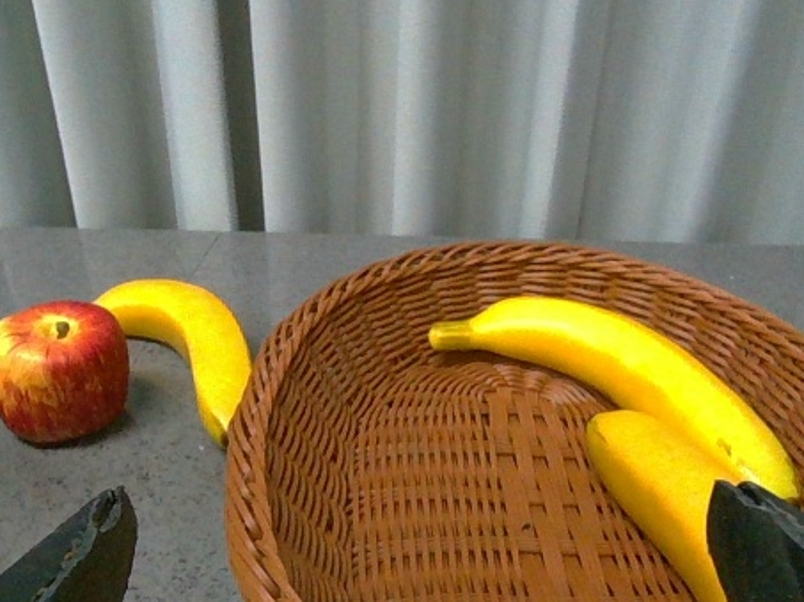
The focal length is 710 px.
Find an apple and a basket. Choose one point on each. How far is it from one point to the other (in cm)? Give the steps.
Apple: at (54, 354), depth ≈ 34.0 cm
Basket: at (449, 585), depth ≈ 27.3 cm
Difference in the image plane ≈ 20.1 cm
Depth difference = 34.0 − 27.3 = 6.7 cm
Straight-line distance = √(difference in the image plane² + depth difference²) = √(20.1² + 6.7²) = 21.2 cm
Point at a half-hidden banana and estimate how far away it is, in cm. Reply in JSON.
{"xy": [591, 343], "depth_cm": 36.9}
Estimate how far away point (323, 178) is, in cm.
63.4
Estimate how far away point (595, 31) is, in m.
0.543
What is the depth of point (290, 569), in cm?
22.7
